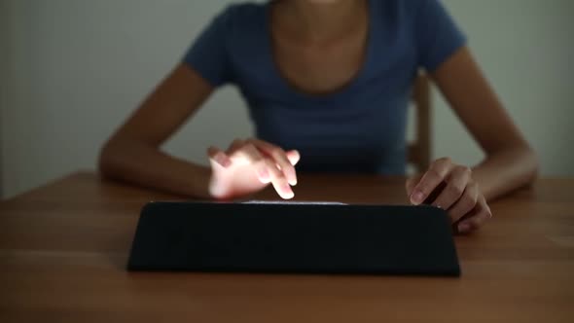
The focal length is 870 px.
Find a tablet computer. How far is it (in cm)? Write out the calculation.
Location: (294, 239)
Edges: (133, 239), (451, 242)
Apparent size = sqrt((451 - 133)^2 + (242 - 239)^2) = 318 px
Physical size ≈ 24.0 cm
Depth = focal length * physical size / apparent size = 870 * 24.0 / 318 = 65.7 cm
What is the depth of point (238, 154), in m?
0.802
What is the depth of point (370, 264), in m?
0.647
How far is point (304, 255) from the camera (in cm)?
65.0
